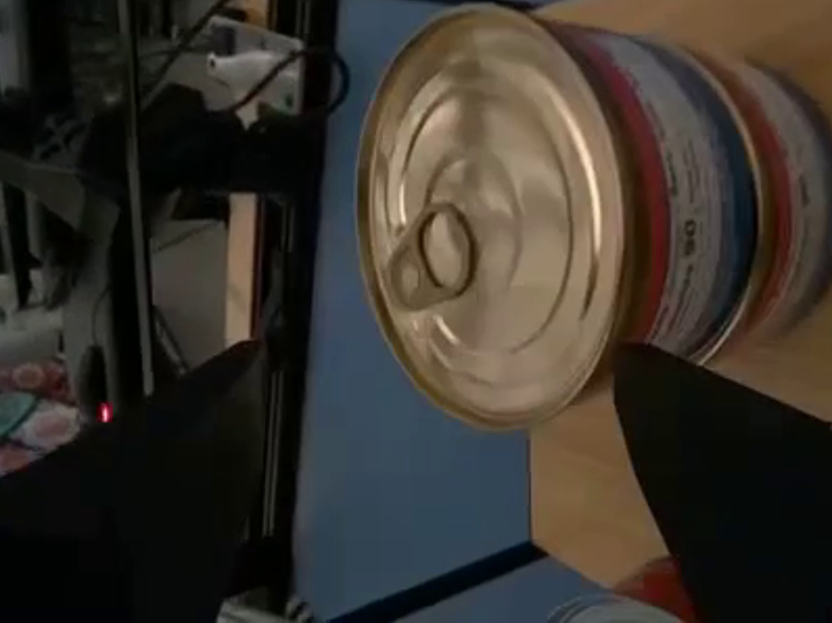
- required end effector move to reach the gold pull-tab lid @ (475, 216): Right 0.9 centimeters, then up 1.1 centimeters, then forward 4.5 centimeters.
